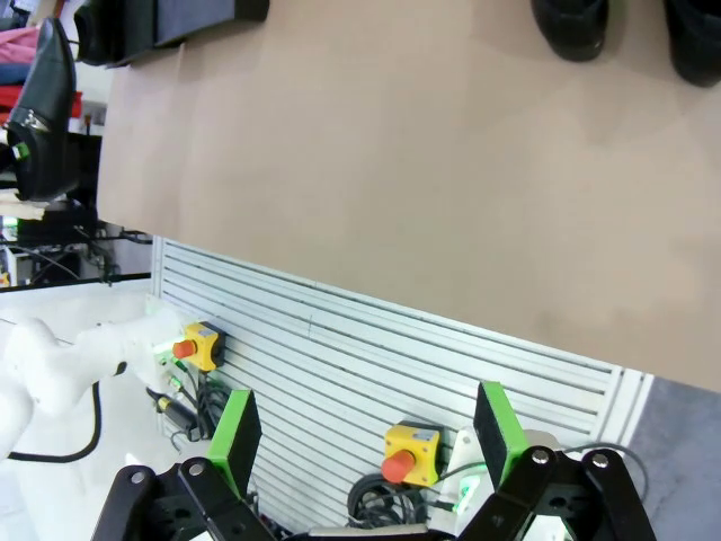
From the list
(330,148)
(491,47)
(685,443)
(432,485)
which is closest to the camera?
(491,47)

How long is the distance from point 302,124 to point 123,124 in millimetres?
531

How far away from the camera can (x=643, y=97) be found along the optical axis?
0.288 meters

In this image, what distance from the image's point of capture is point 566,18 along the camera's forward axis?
0.821ft

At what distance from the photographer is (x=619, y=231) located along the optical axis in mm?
320

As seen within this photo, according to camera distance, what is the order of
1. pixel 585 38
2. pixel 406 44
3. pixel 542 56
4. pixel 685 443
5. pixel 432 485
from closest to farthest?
1. pixel 585 38
2. pixel 542 56
3. pixel 406 44
4. pixel 432 485
5. pixel 685 443

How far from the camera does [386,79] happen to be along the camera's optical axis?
42.5 centimetres

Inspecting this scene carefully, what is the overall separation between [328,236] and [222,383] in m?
0.524

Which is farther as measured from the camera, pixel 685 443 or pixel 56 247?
pixel 56 247

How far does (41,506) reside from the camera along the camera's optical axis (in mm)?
765

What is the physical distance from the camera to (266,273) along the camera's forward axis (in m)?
0.738

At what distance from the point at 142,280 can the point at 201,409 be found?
540 mm

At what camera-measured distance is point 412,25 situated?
39.9 centimetres

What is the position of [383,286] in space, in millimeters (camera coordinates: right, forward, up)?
(25, 455, -9)

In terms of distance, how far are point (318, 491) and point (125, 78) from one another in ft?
3.237

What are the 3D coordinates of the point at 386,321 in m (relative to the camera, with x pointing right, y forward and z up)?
(0.039, 0.612, -0.065)

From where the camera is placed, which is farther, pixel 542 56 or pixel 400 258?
pixel 400 258

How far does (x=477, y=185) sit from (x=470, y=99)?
3.54 inches

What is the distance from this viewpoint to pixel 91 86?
1.701 m

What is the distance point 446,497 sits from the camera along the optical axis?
21.78 inches

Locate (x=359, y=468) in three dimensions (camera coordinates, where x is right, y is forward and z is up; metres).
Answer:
(-0.002, 0.670, -0.335)

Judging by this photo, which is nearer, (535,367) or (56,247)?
(535,367)

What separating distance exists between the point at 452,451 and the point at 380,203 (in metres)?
0.382
